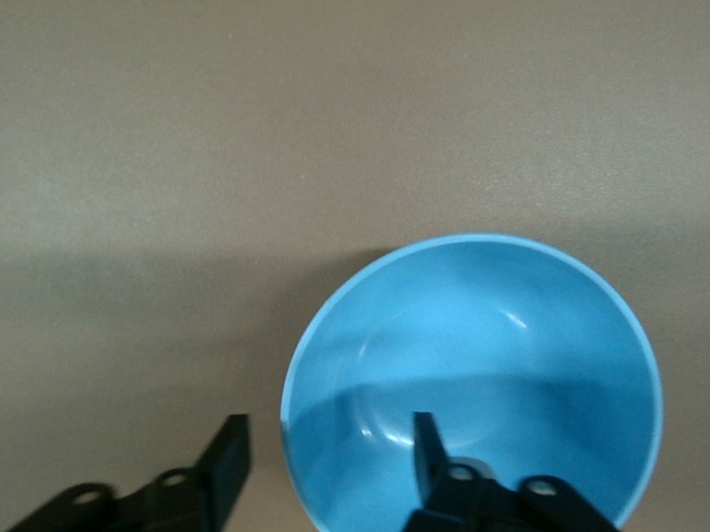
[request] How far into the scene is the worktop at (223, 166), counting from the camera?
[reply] 7.6 inches
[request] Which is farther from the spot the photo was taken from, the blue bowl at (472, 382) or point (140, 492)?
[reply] the blue bowl at (472, 382)
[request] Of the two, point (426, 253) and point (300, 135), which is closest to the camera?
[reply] point (426, 253)
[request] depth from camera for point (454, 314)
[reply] 7.7 inches
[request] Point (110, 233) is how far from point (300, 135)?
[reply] 3.8 inches
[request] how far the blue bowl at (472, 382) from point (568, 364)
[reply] 1.7 inches
